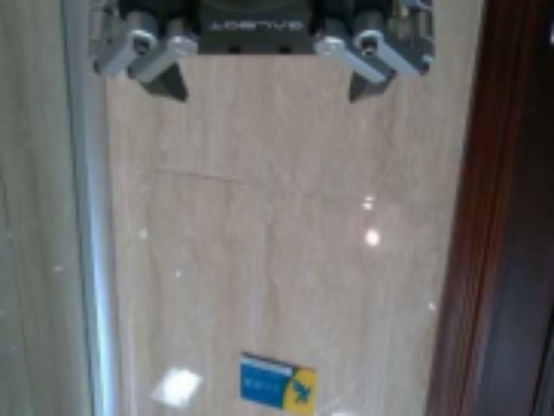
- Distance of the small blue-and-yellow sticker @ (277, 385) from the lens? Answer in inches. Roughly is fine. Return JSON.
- {"estimate_in": 21}
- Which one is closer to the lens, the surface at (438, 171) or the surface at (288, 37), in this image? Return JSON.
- {"estimate": "surface at (288, 37)"}
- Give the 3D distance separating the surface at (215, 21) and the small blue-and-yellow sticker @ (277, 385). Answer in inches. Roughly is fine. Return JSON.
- {"estimate_in": 19}
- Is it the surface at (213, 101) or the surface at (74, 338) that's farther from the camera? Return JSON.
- {"estimate": "surface at (74, 338)"}
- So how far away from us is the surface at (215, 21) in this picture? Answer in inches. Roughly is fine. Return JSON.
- {"estimate_in": 5}
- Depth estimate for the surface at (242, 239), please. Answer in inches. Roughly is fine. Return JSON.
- {"estimate_in": 19}
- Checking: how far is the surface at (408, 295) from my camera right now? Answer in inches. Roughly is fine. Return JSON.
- {"estimate_in": 18}
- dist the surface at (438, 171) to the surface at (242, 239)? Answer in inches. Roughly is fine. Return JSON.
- {"estimate_in": 11}
